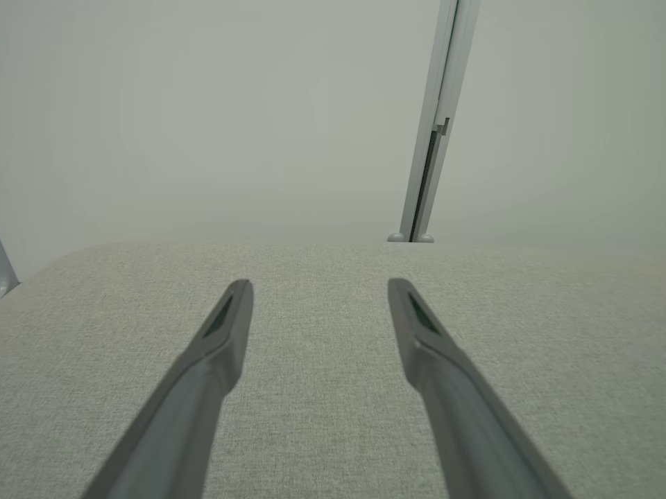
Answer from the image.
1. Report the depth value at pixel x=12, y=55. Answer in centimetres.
61.2
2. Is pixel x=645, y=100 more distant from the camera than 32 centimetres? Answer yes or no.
yes
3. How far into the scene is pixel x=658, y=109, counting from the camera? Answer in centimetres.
72.2
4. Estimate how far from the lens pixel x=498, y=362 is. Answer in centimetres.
27.1
